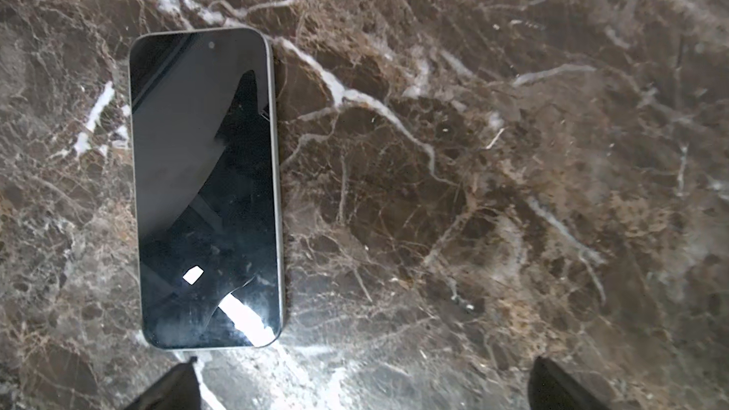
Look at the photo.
- What gripper opening do I need for the phone?
a) 49 mm b) 73 mm
- b)
- Checking: how far is the phone from my camera right now?
a) 93 mm b) 166 mm
- b)
